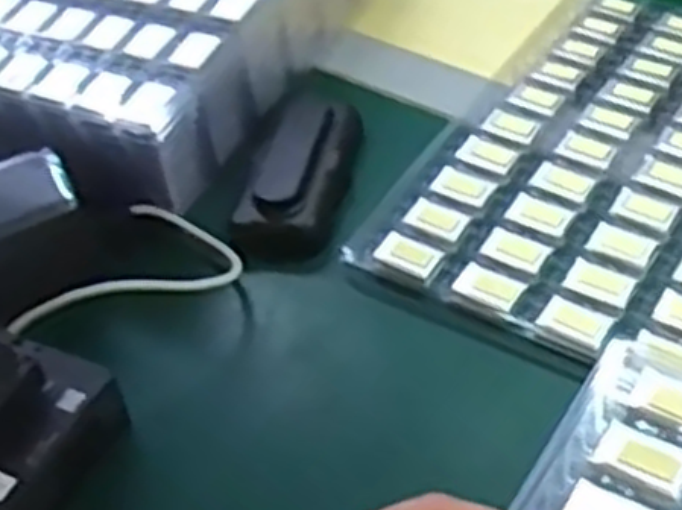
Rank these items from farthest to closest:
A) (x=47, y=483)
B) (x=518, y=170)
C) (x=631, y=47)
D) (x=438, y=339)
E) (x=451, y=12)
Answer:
(x=451, y=12) > (x=631, y=47) > (x=518, y=170) > (x=438, y=339) > (x=47, y=483)

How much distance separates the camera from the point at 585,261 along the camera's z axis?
50.9 cm

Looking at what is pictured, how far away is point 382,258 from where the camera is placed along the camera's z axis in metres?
0.53

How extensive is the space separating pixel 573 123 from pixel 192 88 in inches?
7.83

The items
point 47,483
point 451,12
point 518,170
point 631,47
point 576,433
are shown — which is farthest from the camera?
point 451,12

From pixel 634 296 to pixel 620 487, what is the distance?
14.9 centimetres

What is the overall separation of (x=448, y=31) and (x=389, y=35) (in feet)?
0.17

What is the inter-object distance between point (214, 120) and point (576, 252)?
0.20 meters

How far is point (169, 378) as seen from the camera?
0.52 metres

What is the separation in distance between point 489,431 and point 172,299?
157 millimetres

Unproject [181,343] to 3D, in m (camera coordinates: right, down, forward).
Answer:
(-0.075, 0.042, 0.521)

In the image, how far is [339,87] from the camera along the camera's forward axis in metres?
0.61

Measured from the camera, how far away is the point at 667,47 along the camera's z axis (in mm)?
617

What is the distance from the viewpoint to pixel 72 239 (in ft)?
1.79

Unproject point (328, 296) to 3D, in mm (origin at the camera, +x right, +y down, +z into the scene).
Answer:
(-6, 19, 517)

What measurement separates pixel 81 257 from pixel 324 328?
0.13 metres

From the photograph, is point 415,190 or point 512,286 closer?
point 512,286

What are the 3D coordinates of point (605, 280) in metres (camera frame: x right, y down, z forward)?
(0.121, 0.011, 0.502)

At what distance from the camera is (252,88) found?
60.4cm

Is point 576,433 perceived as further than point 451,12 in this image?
No

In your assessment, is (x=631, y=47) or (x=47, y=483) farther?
(x=631, y=47)

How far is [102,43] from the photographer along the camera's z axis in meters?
0.57

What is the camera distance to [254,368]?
0.51 m
